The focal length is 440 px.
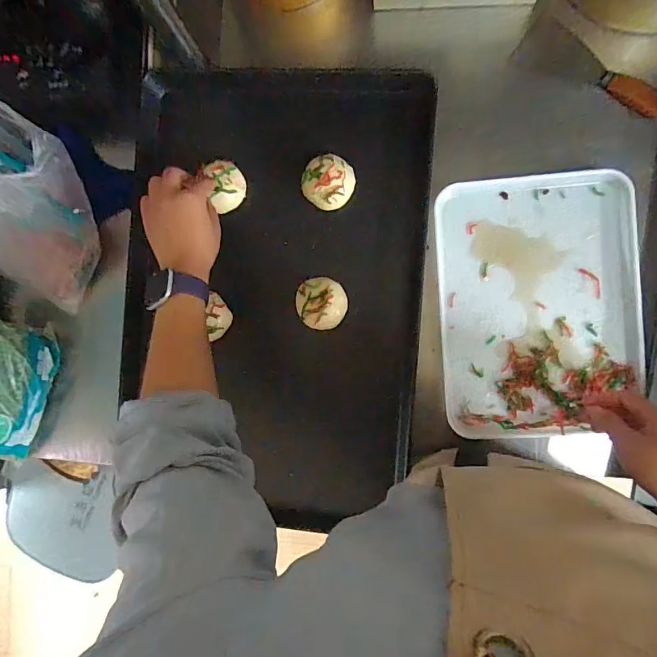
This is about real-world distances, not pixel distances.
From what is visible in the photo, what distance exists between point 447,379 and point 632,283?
25.0 centimetres

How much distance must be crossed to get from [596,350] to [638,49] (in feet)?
1.247

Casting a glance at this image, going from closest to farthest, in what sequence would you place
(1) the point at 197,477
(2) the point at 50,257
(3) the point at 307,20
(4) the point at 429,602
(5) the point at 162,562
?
(4) the point at 429,602, (5) the point at 162,562, (1) the point at 197,477, (2) the point at 50,257, (3) the point at 307,20

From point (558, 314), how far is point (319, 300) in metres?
0.303

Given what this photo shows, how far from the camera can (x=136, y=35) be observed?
1.875 feet

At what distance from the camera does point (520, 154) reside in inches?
22.82

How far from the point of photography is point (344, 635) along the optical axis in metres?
0.186

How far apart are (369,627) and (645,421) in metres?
0.379

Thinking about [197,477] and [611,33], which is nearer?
[197,477]

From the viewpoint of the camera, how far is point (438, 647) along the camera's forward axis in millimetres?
175

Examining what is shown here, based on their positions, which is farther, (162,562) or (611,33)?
(611,33)

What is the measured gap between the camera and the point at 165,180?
50.4 centimetres

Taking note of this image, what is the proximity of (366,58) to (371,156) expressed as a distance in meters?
0.169

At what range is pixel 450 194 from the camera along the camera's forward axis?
1.821 feet

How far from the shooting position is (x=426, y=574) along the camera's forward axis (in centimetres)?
21.4

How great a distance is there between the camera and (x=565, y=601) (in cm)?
19.0

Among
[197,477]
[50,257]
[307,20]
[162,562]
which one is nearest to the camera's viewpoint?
[162,562]

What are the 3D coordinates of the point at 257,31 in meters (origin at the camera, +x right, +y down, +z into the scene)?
(-0.101, -0.424, 0.624)

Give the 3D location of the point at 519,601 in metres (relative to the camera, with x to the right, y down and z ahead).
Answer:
(0.083, 0.118, 0.189)

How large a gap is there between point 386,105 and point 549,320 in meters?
0.343

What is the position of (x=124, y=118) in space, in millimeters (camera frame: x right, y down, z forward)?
(-282, -290, 601)

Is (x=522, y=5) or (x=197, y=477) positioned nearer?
(x=197, y=477)

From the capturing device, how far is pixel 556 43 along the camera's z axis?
55.3cm
